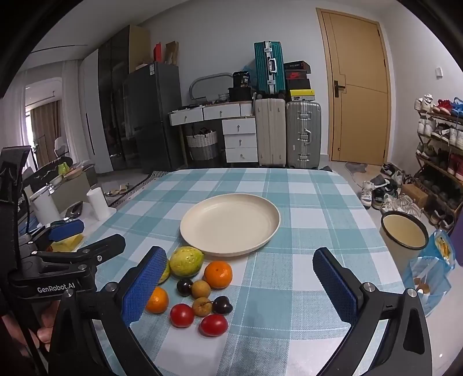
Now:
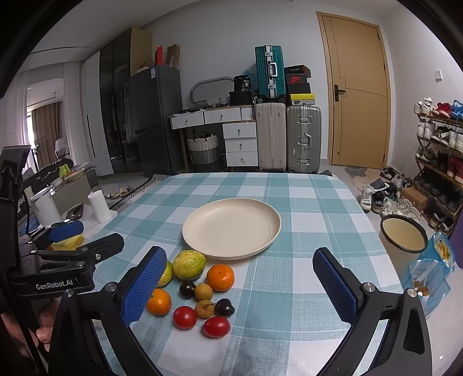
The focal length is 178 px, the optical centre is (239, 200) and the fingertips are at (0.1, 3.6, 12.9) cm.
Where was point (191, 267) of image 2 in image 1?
[188, 264]
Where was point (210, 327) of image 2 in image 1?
[208, 325]
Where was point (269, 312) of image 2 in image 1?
[268, 310]
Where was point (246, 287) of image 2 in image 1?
[245, 284]
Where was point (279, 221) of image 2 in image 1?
[279, 217]
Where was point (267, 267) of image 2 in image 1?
[266, 264]
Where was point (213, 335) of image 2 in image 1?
[211, 334]
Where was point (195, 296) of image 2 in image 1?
[192, 293]
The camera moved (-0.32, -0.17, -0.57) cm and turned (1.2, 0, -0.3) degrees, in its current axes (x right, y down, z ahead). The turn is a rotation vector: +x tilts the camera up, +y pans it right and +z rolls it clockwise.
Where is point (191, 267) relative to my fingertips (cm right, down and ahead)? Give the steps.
Same point in image 1: (188, 264)
Lens distortion: small
Corrected for the turn = (188, 264) rotated by (-1.2, 0, 0.3) degrees = (187, 268)
Parallax in x = 187 - 191 = -4 px, too small to triangulate
Depth ≈ 23.7 cm
Right of the camera ≈ -7.0 cm
Down from the camera ≈ 9.7 cm
Offset = (right, down, depth) - fingertips = (-7.0, 9.7, 23.7) - (0.1, 3.6, 12.9) = (-7.1, 6.1, 10.8) cm
If I closed now, would that point be between the fingertips? no
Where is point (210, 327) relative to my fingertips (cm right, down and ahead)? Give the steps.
Same point in image 1: (208, 325)
Lens distortion: too large to triangulate
Depth ≈ 16.3 cm
Right of the camera ≈ -3.3 cm
Down from the camera ≈ 14.5 cm
Offset = (right, down, depth) - fingertips = (-3.3, 14.5, 16.3) - (0.1, 3.6, 12.9) = (-3.4, 10.9, 3.4) cm
If I closed now, would that point be between the fingertips? no
